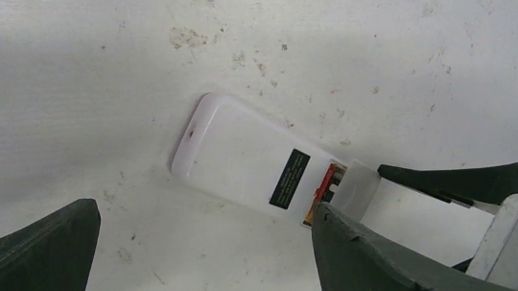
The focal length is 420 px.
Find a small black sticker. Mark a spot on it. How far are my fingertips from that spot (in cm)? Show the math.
Where the fingertips would meet: at (204, 208), depth ≈ 14.9 cm
Small black sticker: at (297, 159), depth ≈ 25.7 cm
Forward = object depth - fingertip depth = 25.7 - 14.9 = 10.8 cm
Right of the fingertips ≈ 5.4 cm
Down from the fingertips ≈ -1.7 cm
Straight-line distance = sqrt(forward^2 + right^2 + down^2) = sqrt(10.8^2 + 5.4^2 + (-1.7)^2) = 12.2 cm
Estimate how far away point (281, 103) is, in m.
0.26
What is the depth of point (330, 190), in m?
0.28
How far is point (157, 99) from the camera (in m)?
0.22
